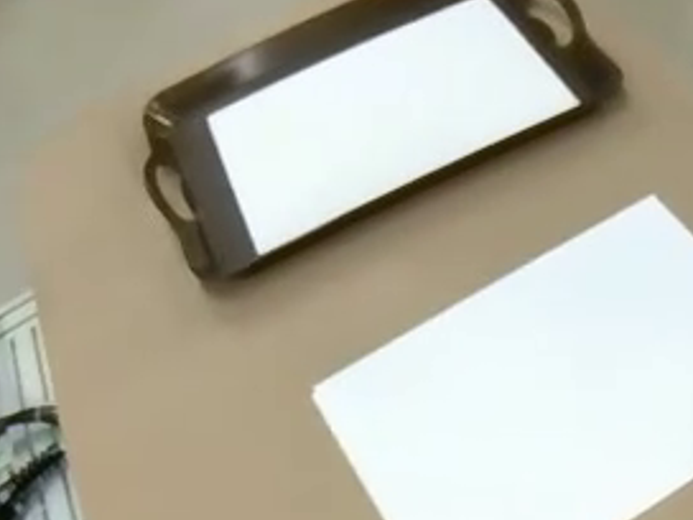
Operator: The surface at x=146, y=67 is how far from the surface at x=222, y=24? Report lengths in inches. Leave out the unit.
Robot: 10.5
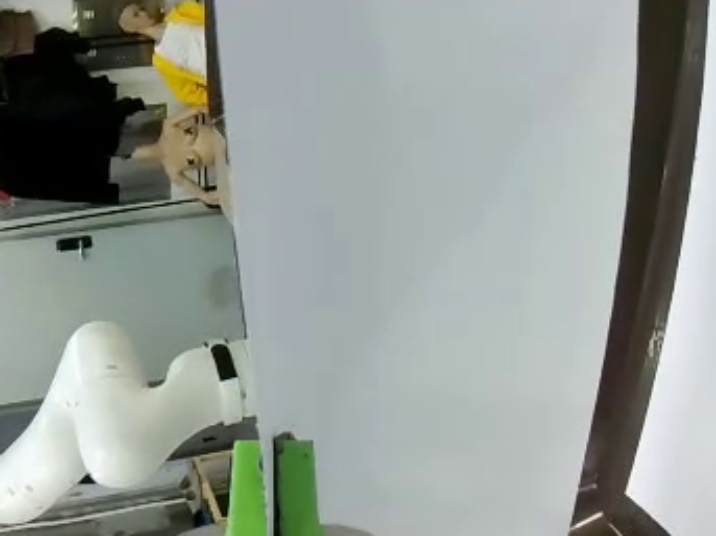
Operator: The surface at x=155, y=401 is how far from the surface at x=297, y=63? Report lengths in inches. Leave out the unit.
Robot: 34.6
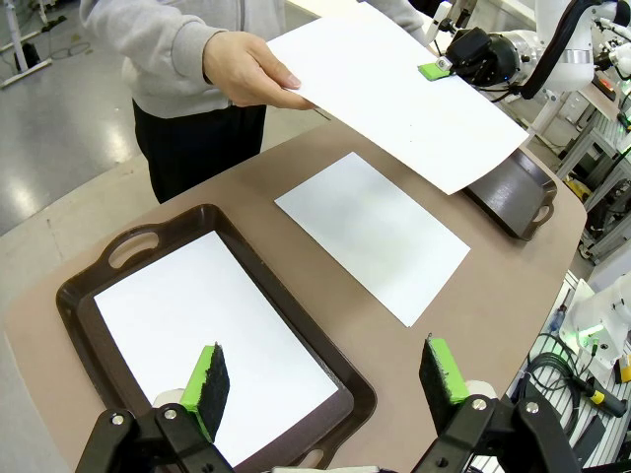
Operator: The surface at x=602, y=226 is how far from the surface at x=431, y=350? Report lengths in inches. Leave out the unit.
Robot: 106.9
